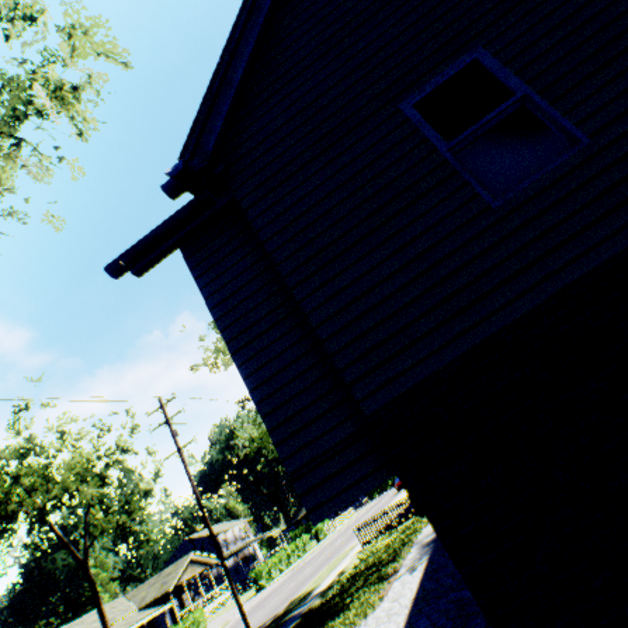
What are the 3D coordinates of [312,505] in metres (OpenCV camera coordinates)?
(-0.02, 1.92, 4.80)

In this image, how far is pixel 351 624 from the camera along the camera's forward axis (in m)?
14.7

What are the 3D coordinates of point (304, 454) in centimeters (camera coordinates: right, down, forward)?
(-11, 146, 493)

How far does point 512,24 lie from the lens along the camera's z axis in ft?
14.7

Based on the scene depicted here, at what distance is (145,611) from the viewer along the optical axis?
47611 millimetres

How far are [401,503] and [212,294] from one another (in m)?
27.5

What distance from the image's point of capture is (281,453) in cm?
501

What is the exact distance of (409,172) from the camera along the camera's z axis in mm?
4561

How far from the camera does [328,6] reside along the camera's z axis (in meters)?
5.34

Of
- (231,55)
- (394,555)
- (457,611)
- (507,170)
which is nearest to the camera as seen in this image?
(231,55)

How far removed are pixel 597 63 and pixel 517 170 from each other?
427 inches

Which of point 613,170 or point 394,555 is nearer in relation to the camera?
point 613,170

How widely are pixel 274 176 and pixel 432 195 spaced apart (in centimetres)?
182

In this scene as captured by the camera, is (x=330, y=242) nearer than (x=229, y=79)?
Yes

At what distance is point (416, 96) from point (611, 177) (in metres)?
2.05

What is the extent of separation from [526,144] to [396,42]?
1118 cm

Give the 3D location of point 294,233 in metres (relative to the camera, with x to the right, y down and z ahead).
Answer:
(-0.22, -0.90, 4.87)

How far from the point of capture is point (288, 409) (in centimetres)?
508

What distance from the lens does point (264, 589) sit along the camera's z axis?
44451 mm

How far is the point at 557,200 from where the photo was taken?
4.04 m

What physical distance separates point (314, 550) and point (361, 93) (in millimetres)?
57330

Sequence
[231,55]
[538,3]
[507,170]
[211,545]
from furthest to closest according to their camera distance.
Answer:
1. [211,545]
2. [507,170]
3. [231,55]
4. [538,3]
